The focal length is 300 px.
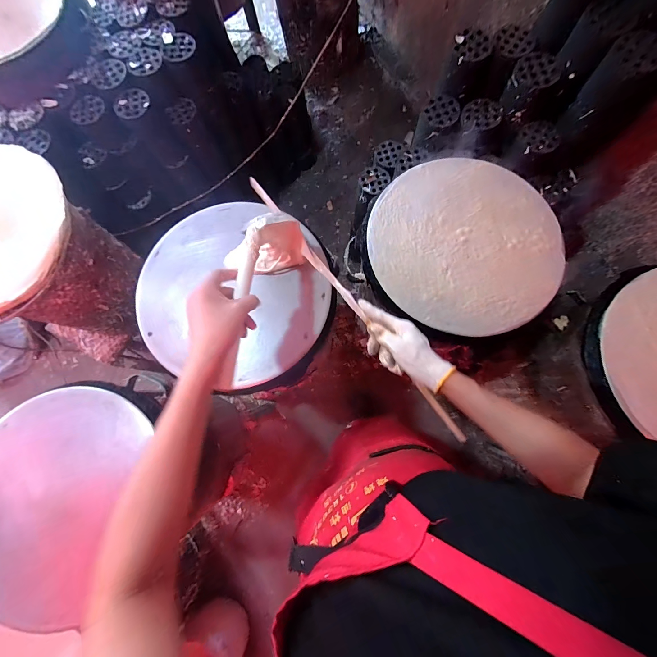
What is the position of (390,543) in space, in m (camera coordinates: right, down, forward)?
(0.052, 0.181, 0.256)

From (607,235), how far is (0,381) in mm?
2623

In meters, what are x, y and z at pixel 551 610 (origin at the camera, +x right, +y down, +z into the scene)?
(0.127, 0.160, 0.173)

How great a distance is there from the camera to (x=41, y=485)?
53.0 cm

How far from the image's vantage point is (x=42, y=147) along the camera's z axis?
2.682ft

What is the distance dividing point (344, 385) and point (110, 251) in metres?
0.906

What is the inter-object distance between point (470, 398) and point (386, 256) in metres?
0.302

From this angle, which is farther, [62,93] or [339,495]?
[62,93]

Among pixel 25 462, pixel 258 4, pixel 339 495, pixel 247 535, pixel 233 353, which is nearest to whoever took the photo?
pixel 233 353

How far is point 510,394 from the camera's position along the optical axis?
0.853 metres

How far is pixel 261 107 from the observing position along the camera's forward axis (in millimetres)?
1136

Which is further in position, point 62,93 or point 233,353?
point 62,93

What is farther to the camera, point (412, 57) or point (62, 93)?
point (412, 57)

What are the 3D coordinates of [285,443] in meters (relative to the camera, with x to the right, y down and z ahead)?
(-0.187, 0.499, 1.323)

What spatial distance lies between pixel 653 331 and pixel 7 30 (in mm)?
1667

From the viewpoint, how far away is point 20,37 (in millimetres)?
802

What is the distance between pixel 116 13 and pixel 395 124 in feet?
4.133

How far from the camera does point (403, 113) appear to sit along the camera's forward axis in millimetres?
1599

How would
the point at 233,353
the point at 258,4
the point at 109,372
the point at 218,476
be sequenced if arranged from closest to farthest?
the point at 233,353 → the point at 218,476 → the point at 109,372 → the point at 258,4

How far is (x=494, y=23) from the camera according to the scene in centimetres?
107.5

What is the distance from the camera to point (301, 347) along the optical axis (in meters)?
0.573

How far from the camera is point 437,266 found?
22.67 inches

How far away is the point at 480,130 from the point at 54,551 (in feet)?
4.178
